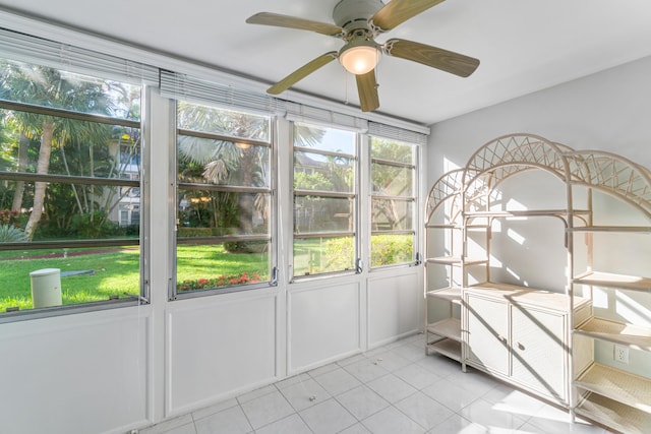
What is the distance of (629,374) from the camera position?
2.00 meters

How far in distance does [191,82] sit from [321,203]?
1.46m

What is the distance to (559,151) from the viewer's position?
1950 millimetres

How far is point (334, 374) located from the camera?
8.46 ft

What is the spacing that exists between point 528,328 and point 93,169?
331 cm

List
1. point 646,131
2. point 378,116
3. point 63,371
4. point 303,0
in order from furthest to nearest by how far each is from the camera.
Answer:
point 378,116, point 646,131, point 63,371, point 303,0

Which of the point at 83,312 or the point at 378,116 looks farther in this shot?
the point at 378,116

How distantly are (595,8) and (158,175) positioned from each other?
281 centimetres

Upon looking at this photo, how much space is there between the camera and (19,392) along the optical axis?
5.32 ft

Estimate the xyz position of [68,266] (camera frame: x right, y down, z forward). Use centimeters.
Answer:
(-162, 31, 179)

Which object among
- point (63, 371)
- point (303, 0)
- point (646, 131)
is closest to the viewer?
point (303, 0)

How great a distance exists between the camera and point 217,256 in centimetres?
227

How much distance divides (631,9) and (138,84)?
9.78ft

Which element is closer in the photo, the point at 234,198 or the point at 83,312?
the point at 83,312

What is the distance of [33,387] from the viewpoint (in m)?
1.65

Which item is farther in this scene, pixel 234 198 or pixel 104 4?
pixel 234 198

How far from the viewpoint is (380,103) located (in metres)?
2.81

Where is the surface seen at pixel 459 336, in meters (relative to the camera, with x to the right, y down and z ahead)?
(1.26, 1.13, 2.67)

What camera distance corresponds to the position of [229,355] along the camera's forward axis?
7.36 feet

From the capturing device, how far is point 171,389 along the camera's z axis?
2.02 meters

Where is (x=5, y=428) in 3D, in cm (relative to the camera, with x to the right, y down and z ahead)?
(-179, 119, 159)

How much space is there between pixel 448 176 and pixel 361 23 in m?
2.35

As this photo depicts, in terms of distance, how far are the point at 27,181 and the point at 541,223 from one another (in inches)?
150
